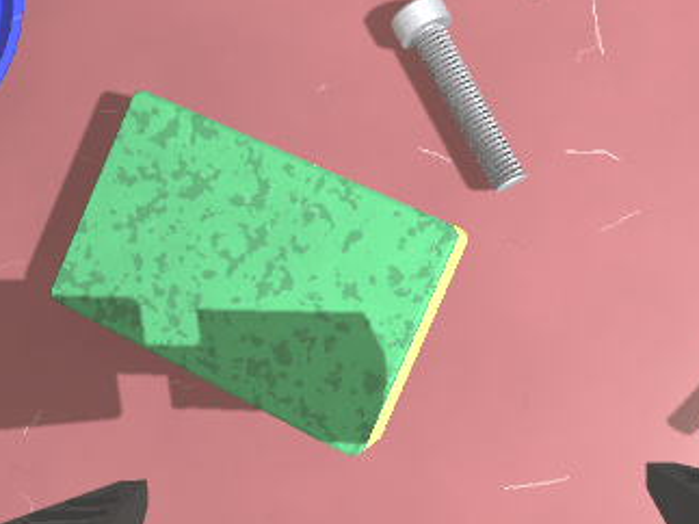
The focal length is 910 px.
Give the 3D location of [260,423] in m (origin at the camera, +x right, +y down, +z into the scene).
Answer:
(-0.026, 0.047, 0.267)

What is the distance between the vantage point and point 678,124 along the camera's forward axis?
0.786ft

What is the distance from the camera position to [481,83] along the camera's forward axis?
0.253 m

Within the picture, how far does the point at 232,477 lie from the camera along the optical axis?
0.269 meters

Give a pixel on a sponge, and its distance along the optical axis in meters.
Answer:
(258,271), 0.241 meters

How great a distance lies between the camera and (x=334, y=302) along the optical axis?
0.774ft

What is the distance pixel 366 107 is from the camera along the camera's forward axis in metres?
0.261

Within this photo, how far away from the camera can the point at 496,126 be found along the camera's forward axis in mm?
242

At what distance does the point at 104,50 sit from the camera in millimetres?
282

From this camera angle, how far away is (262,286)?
241 millimetres
